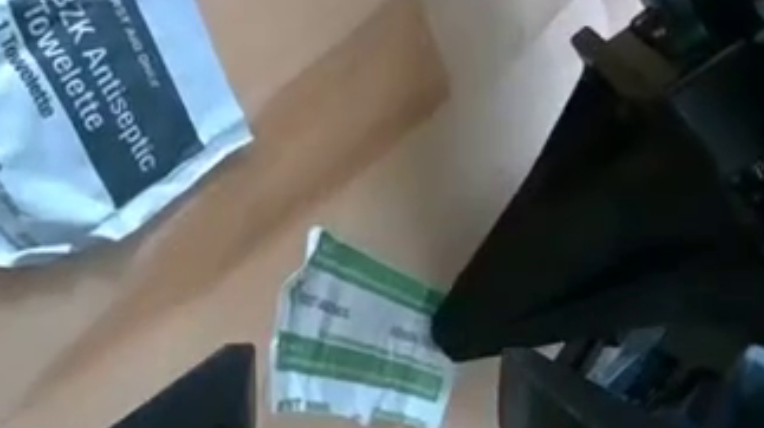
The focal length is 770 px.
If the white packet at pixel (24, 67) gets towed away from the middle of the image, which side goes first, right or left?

left

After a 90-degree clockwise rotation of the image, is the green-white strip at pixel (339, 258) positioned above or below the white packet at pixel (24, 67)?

below

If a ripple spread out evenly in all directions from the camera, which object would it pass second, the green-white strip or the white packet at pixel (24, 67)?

the green-white strip

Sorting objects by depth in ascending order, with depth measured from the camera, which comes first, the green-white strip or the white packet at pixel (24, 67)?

the white packet

